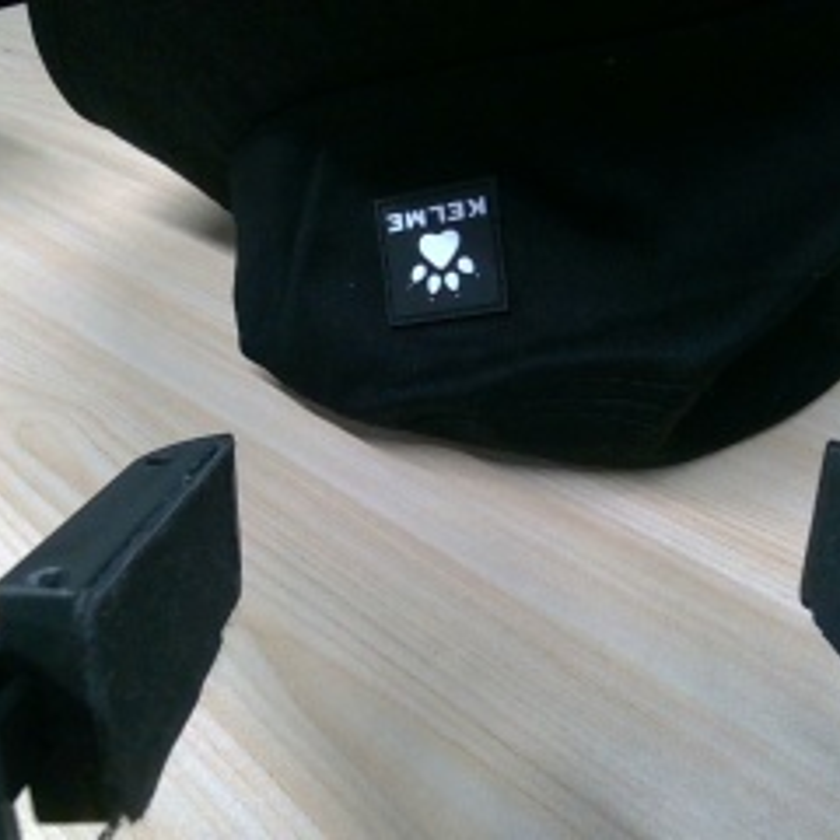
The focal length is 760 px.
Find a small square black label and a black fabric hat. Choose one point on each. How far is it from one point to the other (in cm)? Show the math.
Small square black label: at (439, 222), depth: about 17.9 cm
Black fabric hat: at (586, 204), depth: about 17.1 cm
Offset across the image: about 3.3 cm
Depth offset = 17.9 - 17.1 = 0.8 cm
Total distance = sqrt(offset across the image^2 + depth offset^2) = sqrt(3.3^2 + 0.8^2) = 3.4 cm
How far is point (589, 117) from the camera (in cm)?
16.6
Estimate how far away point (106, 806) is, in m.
0.067
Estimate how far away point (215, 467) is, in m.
0.088
